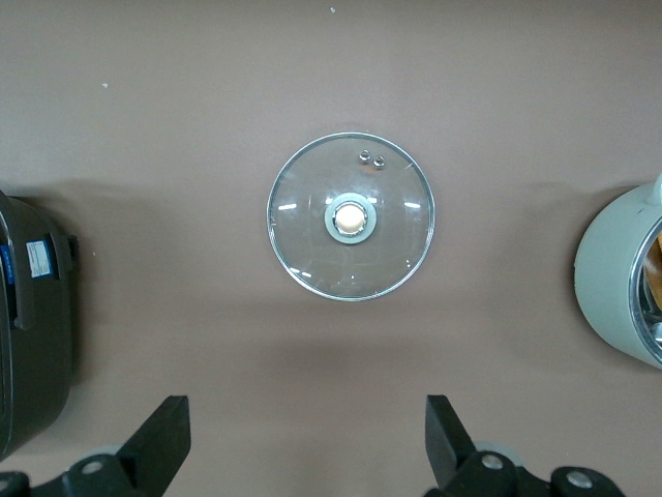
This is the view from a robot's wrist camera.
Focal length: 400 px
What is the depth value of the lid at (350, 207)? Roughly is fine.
56 centimeters
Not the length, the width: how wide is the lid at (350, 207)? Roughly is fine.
24 centimeters
